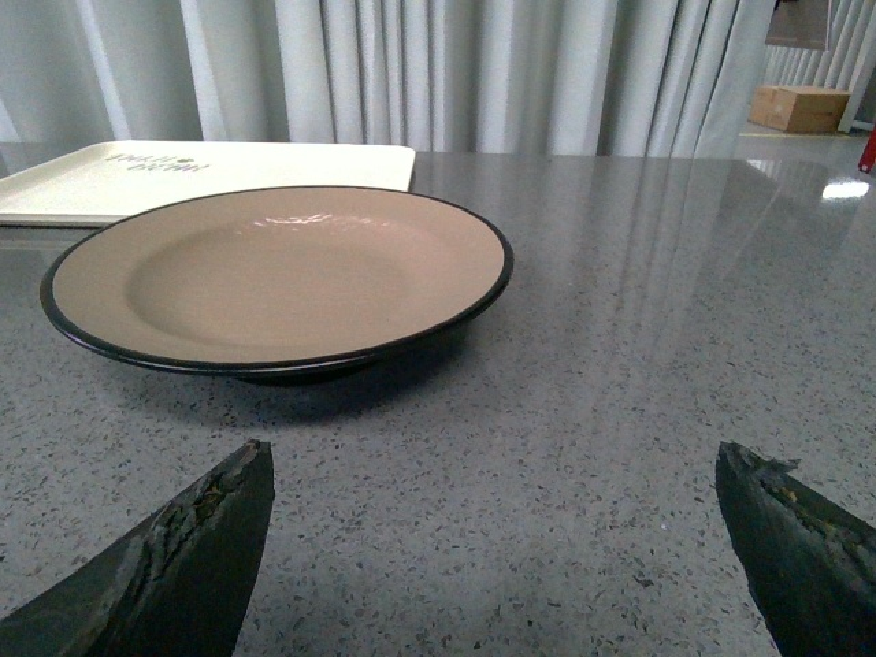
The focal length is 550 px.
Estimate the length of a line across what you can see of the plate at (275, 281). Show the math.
Physical size ~ 20.4 cm
Edges: (41, 291), (510, 273)
Apparent size = sqrt((510 - 41)**2 + (291 - 273)**2) = 469 px
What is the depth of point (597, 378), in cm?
27.0
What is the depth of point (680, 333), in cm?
31.1
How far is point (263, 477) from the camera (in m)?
0.094
